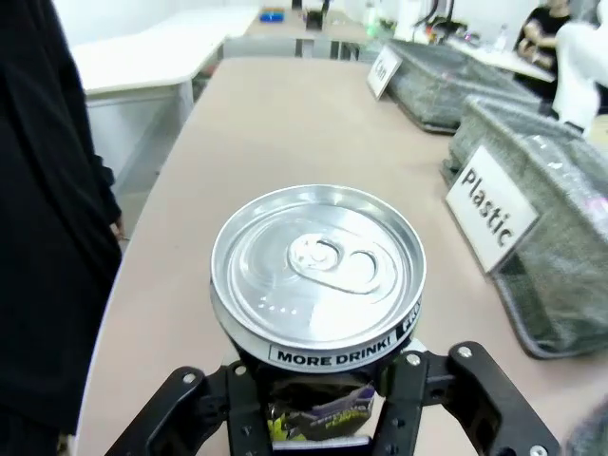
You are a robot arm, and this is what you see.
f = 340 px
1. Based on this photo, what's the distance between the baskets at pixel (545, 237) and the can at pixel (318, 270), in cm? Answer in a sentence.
The segment joining the baskets at pixel (545, 237) and the can at pixel (318, 270) has a length of 22.1 cm.
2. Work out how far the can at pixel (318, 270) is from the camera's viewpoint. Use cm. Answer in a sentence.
The distance from the camera to the can at pixel (318, 270) is 9.6 cm.
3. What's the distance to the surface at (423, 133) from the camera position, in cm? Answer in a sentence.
As far as I can tell, the surface at (423, 133) is 47.6 cm from the camera.
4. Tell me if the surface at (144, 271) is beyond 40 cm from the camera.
No
